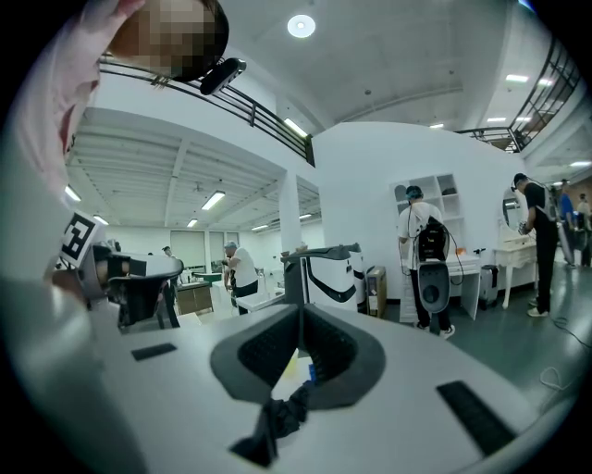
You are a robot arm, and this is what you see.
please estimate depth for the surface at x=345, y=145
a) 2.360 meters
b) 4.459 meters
a)
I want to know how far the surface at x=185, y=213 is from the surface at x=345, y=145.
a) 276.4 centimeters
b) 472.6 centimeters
b)
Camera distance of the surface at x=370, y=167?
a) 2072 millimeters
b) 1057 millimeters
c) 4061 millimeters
a)
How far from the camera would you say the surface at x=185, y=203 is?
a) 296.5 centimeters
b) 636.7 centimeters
a)
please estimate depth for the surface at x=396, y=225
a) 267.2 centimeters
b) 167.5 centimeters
b)
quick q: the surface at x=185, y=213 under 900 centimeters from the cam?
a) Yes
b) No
a)
